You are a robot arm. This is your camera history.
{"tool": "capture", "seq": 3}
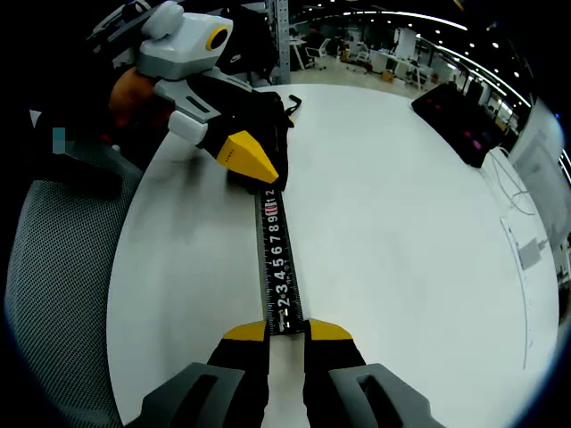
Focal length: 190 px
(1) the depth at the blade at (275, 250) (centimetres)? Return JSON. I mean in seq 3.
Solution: {"result_cm": 13.1}
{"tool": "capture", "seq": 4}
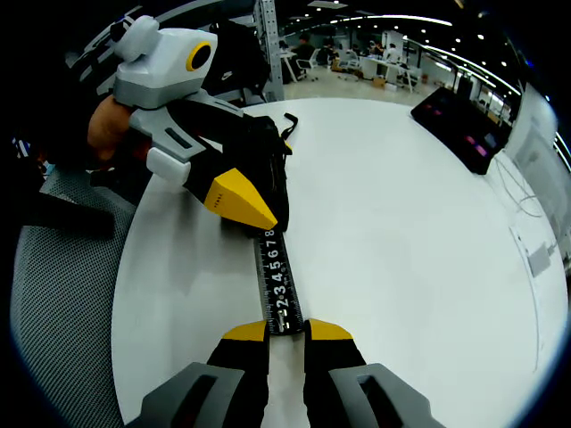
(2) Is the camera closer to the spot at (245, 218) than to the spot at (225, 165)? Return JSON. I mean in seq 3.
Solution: {"result": false}
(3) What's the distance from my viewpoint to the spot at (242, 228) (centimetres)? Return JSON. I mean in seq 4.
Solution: {"result_cm": 18.4}
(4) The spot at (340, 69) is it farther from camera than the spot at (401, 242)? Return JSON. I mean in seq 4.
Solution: {"result": true}
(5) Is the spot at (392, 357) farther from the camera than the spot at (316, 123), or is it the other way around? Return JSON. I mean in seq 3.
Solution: {"result": "spot at (316, 123)"}
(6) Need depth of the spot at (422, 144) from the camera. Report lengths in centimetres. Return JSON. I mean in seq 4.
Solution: {"result_cm": 24.5}
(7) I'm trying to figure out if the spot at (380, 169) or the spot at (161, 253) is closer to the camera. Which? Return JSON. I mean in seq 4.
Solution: {"result": "spot at (161, 253)"}
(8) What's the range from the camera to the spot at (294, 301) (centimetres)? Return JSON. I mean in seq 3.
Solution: {"result_cm": 11.3}
